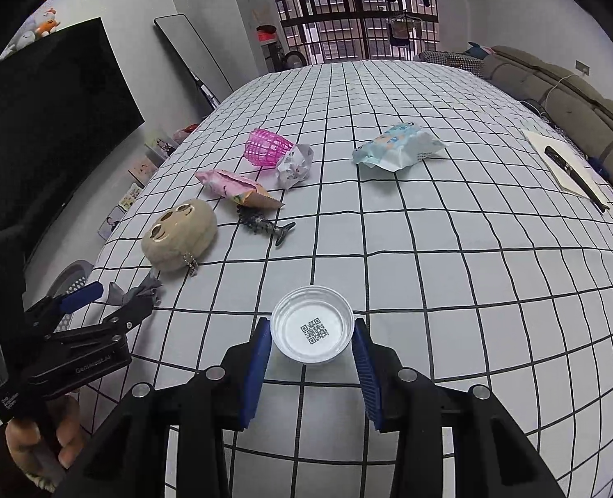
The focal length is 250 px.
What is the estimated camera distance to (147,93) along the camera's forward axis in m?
1.161

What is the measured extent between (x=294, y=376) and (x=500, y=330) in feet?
0.458

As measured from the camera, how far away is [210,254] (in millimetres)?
217

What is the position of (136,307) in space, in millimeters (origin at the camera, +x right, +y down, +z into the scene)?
(-131, 42, 159)

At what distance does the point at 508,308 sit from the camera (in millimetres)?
131

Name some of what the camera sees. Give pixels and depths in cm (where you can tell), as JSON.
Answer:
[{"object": "pen", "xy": [568, 170]}, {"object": "clear round plastic lid", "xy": [314, 332]}, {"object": "small fish toy", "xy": [264, 227], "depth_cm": 21.0}, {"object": "light-blue wrapper", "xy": [396, 147], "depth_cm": 21.2}]

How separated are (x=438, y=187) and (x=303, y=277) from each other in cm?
16.0

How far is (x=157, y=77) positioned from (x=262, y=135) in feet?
5.729

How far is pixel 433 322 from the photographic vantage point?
141 millimetres

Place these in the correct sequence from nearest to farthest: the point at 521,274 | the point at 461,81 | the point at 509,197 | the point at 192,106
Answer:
1. the point at 521,274
2. the point at 509,197
3. the point at 461,81
4. the point at 192,106

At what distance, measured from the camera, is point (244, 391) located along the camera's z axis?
67 mm

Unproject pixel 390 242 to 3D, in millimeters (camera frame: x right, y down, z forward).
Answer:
(65, -6, 187)

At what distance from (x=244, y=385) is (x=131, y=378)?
0.162m

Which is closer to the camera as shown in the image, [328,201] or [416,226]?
[416,226]

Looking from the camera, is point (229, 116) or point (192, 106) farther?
point (192, 106)

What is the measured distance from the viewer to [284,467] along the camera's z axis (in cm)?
10.1

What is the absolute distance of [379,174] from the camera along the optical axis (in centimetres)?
24.5

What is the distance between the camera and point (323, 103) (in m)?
0.430
